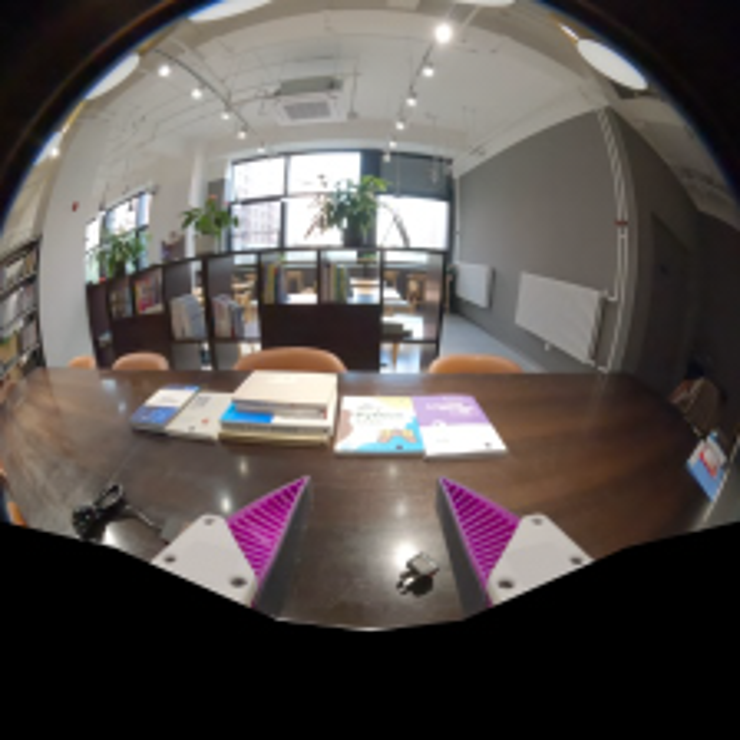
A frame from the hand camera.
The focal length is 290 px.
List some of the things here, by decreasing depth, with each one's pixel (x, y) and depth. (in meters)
- white radiator: [474, 282]; 4.940 m
- white radiator: [563, 315]; 2.576 m
- dark wooden bookshelf: [351, 332]; 1.777 m
- green potted plant: [209, 222]; 1.698 m
- green potted plant: [351, 206]; 1.633 m
- orange chair: [454, 361]; 1.112 m
- orange chair: [295, 358]; 1.075 m
- orange chair: [133, 361]; 1.037 m
- purple and white book: [450, 427]; 0.693 m
- thick white book: [275, 391]; 0.683 m
- thick white book: [203, 417]; 0.676 m
- blue and white book: [156, 414]; 0.642 m

